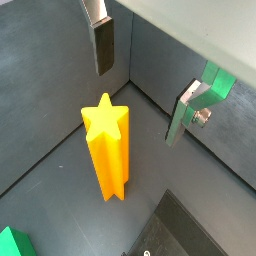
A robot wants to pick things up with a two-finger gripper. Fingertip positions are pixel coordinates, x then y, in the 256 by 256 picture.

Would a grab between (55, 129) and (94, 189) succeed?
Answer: No

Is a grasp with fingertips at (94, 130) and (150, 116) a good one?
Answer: No

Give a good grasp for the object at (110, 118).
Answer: [[78, 141], [137, 127]]

